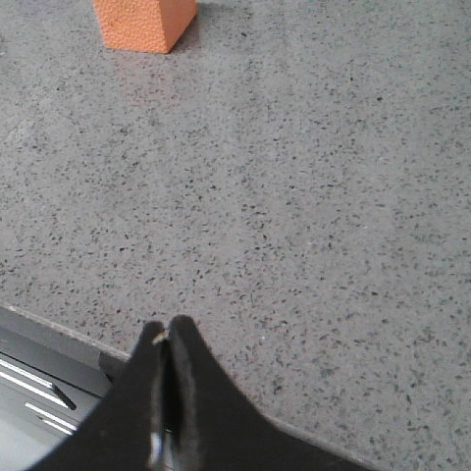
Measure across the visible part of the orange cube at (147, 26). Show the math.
Physical size ≈ 7.3 cm
Edge pixels: (99, 26), (187, 26)
Size in pixels = 187 − 99 = 88 px
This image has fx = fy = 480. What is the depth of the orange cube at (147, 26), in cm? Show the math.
Depth = focal length × physical size / size in pixels = 480 × 7.3 / 88 = 39.8 cm
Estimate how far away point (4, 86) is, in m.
0.399
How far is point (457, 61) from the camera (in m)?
0.323
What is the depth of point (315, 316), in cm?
22.8
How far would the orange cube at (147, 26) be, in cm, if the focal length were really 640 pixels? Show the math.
Depth = focal length × physical size / size in pixels = 640 × 7.3 / 88 = 53.1 cm
